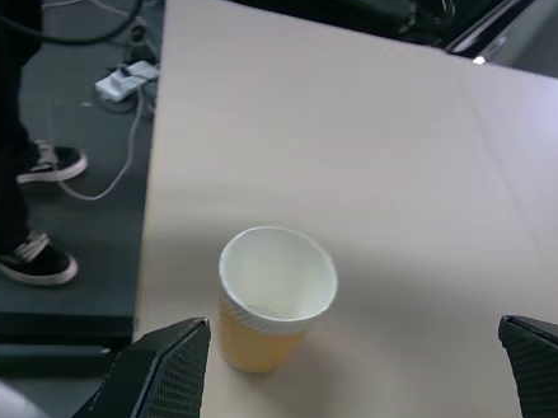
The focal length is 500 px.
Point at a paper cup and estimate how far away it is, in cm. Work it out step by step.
Position in the image: (276, 273)
Endpoints: (278, 228), (278, 366)
Span in pixels = 366 − 228 = 138 px
True span ≈ 9.4 cm
Depth = focal length × true span ÷ span in pixels = 500 × 9.4 ÷ 138 = 34.1 cm
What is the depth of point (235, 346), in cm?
32.7
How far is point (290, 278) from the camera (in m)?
0.346
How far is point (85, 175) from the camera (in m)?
1.365
